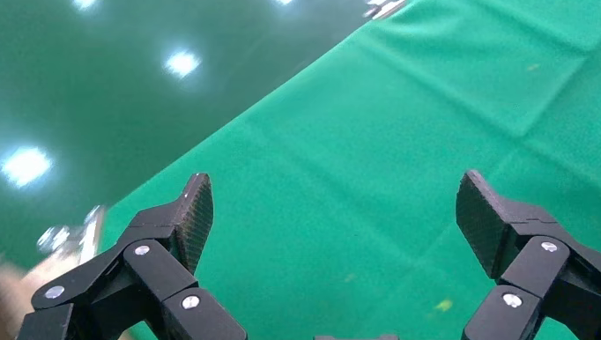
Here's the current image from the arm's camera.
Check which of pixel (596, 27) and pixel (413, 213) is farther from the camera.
pixel (596, 27)

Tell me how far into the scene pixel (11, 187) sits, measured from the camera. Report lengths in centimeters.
47.9

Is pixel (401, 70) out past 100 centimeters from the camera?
Nope.

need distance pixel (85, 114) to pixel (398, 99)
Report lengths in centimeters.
45.5

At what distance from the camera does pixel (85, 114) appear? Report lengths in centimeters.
53.4

